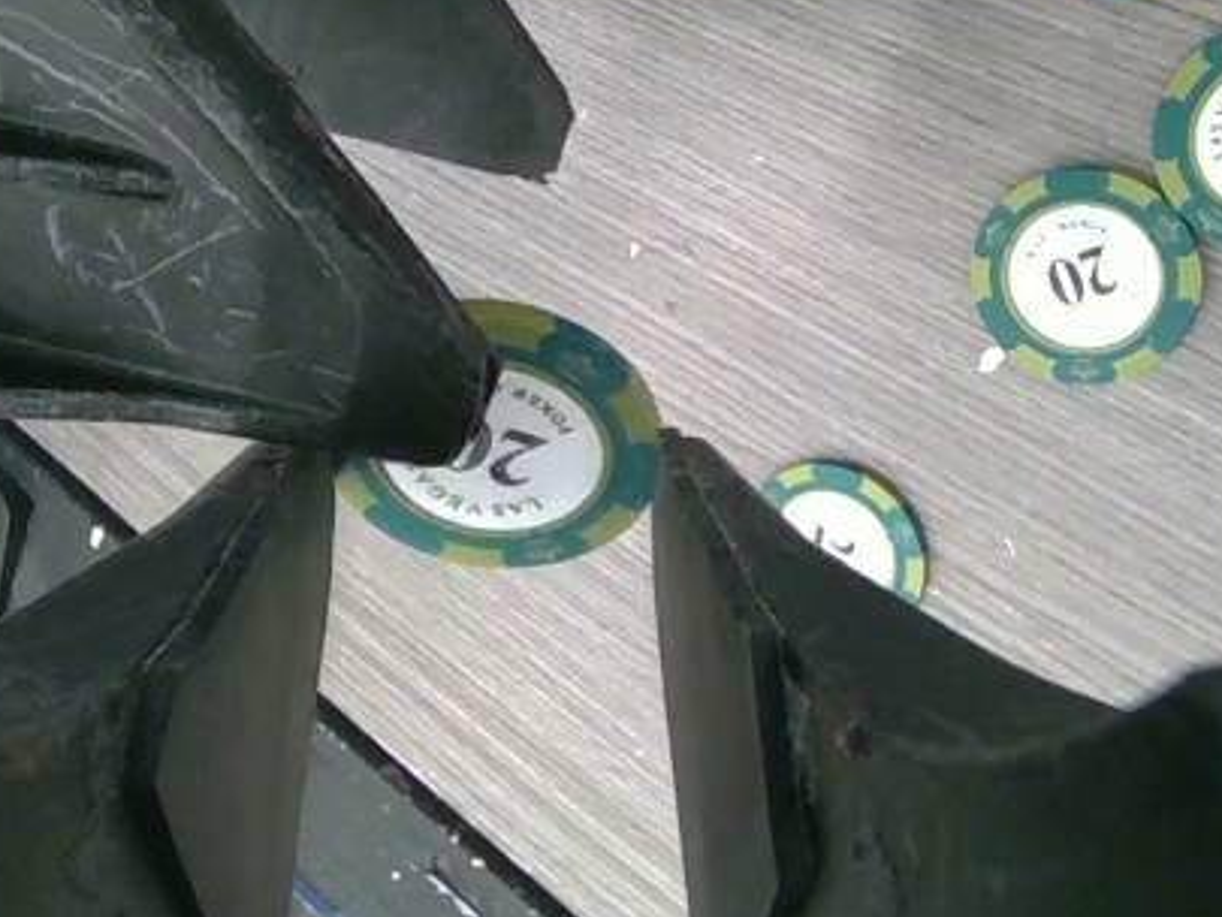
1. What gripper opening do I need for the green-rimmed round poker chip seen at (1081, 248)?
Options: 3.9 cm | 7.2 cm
3.9 cm
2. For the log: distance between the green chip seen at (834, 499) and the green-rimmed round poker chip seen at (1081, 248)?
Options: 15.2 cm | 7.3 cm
7.3 cm
